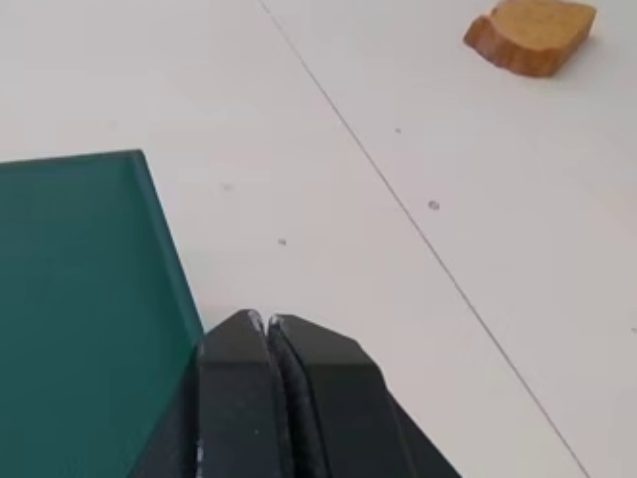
the spot at (29, 256) depth estimate	9.6 in.
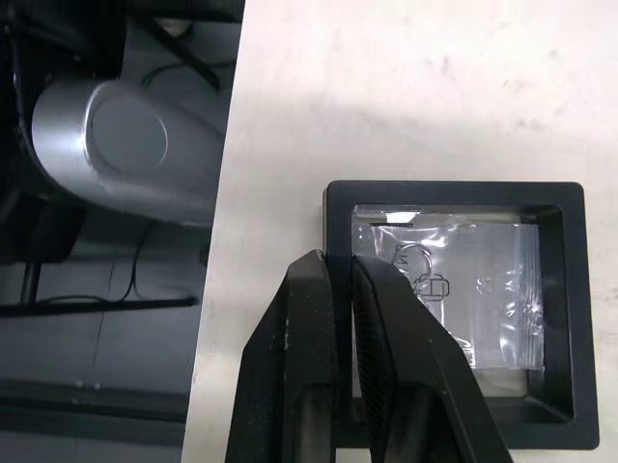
the spot at (156, 104) depth estimate	11.4 in.
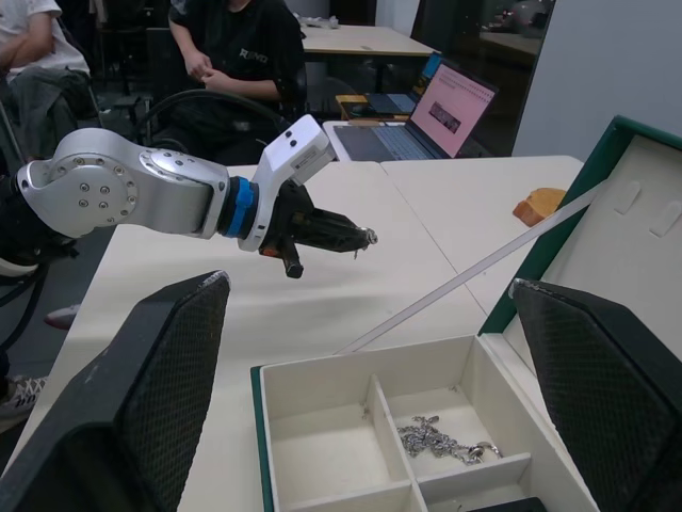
the spot at (34, 207) depth estimate	10.3 in.
